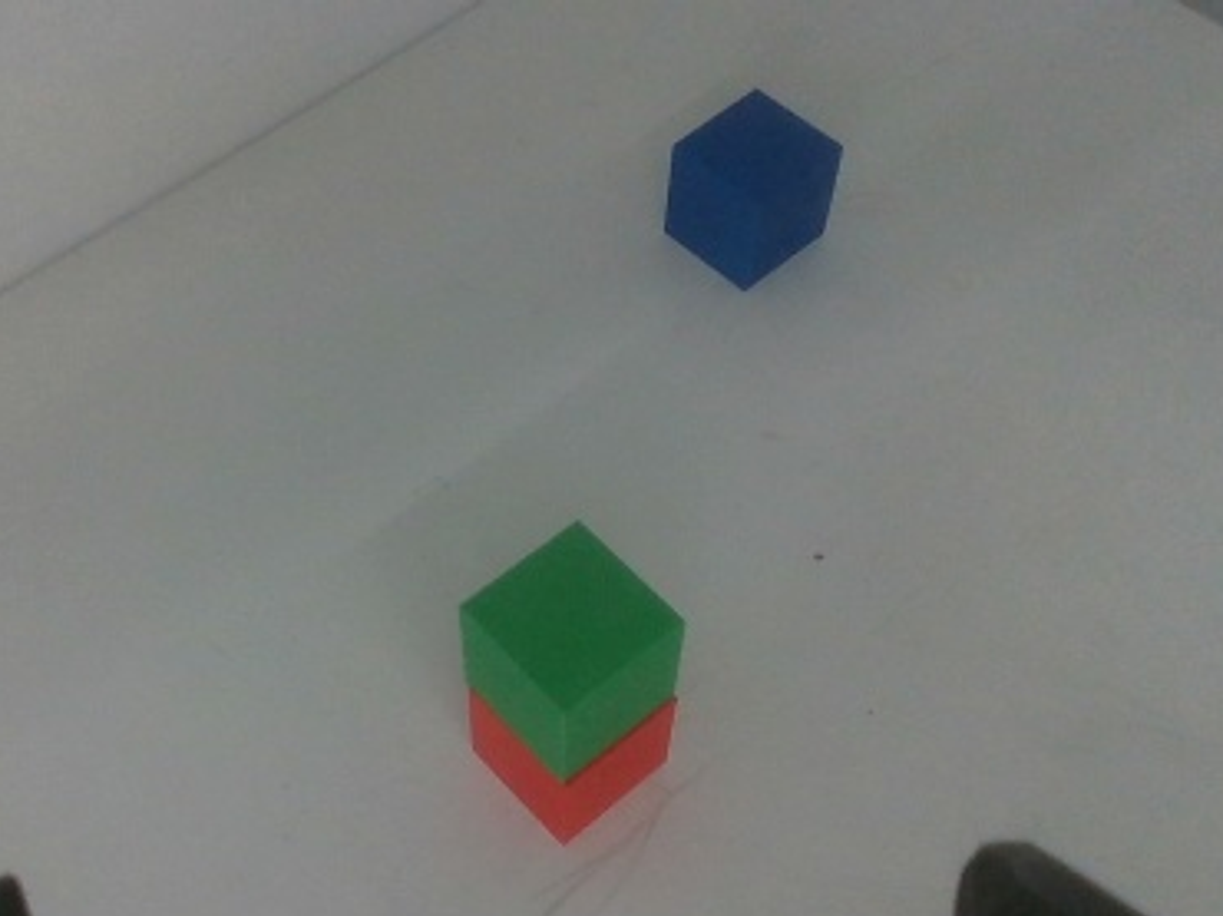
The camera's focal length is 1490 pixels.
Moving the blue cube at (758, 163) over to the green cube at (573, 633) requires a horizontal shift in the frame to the left.
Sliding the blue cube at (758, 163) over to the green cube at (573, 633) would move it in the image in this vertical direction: down.
